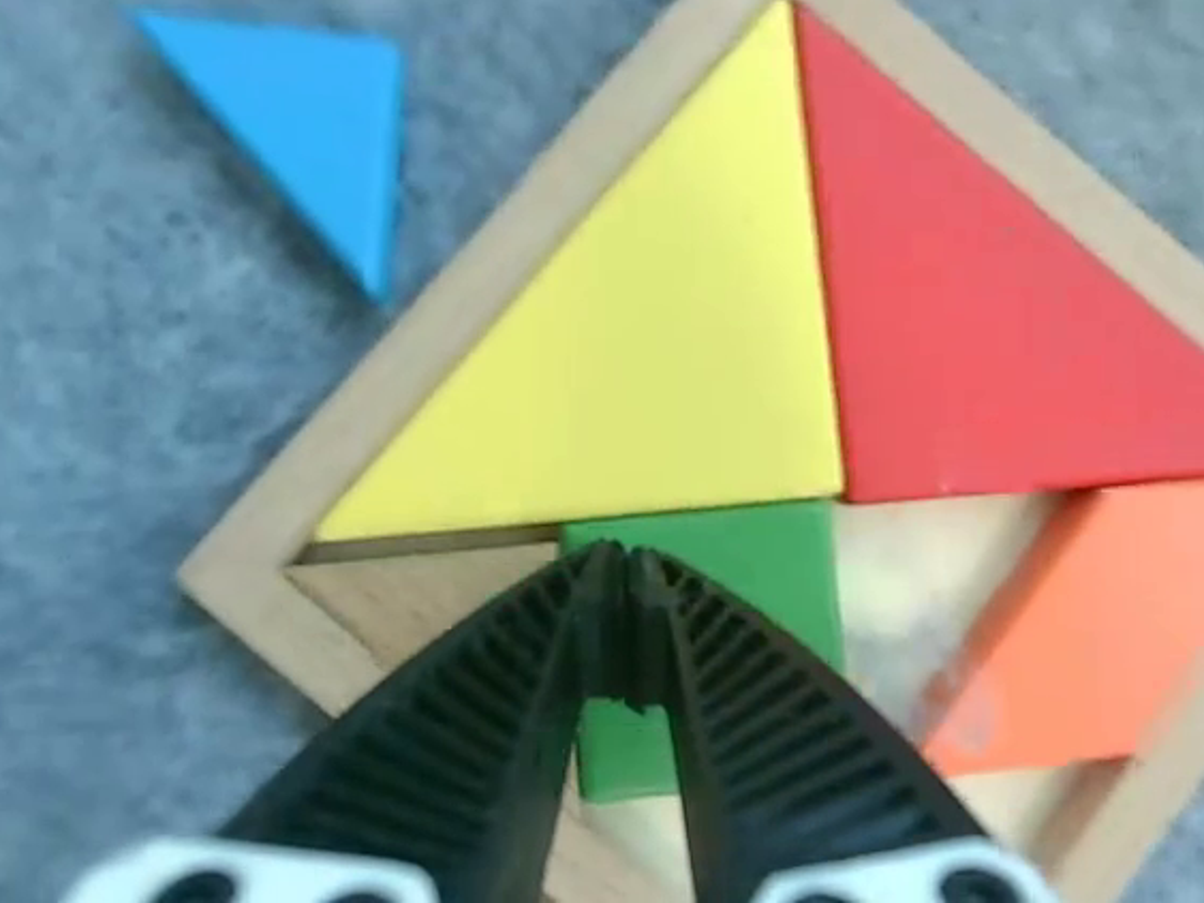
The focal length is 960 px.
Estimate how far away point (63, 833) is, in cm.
12.3
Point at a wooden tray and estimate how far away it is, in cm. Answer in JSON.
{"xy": [247, 570], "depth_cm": 12.0}
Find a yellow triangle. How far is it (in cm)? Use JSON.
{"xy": [638, 349], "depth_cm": 12.5}
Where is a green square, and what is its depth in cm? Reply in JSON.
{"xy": [770, 559], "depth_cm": 12.5}
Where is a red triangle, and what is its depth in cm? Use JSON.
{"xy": [978, 304], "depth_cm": 13.0}
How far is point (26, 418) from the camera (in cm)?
12.5
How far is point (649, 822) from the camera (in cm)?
12.8
